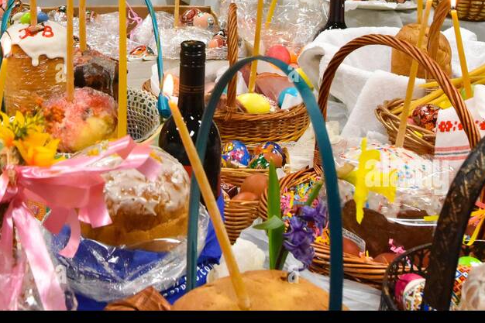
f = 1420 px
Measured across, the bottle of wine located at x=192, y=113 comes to 0.06 m.
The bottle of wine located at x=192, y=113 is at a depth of 1.83 m.
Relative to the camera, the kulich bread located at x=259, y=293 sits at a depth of 1.40 m.
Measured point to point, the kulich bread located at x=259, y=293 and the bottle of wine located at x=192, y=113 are 0.46 m apart.
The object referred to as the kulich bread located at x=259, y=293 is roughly 0.15 m long.
